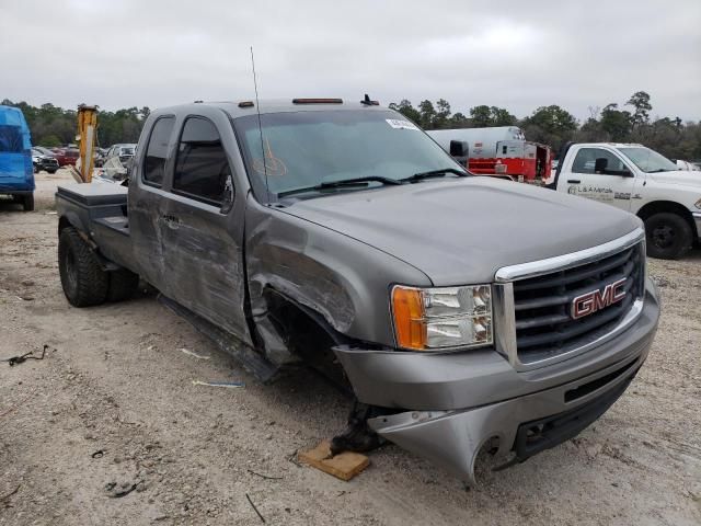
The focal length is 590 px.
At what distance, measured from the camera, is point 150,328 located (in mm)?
5336

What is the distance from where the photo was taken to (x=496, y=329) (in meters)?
2.34

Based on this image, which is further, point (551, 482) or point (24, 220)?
point (24, 220)

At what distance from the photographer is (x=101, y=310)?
593cm

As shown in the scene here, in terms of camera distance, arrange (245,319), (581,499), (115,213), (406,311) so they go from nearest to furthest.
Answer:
(406,311) < (581,499) < (245,319) < (115,213)

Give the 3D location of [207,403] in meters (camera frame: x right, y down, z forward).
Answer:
(-0.92, 0.90, 3.81)

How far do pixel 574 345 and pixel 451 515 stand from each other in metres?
0.95

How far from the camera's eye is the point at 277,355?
3104 mm

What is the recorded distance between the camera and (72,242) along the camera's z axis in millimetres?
5879

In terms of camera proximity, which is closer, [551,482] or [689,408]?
[551,482]

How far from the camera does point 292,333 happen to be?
3.07m

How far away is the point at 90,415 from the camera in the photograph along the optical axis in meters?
3.65

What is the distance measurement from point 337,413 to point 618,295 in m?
1.76

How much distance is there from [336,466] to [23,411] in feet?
6.92

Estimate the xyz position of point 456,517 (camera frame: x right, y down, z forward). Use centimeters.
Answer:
(48, 115, 268)

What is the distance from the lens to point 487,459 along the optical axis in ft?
10.1

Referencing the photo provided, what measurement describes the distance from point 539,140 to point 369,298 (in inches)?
1953

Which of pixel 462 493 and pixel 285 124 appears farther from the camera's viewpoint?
pixel 285 124

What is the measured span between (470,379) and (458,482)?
0.96 m

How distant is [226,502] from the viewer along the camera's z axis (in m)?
2.80

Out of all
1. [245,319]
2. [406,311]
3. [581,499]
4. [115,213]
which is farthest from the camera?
[115,213]

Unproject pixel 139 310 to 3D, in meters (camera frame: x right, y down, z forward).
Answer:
(-2.10, 0.47, 5.91)

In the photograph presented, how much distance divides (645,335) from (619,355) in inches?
11.6
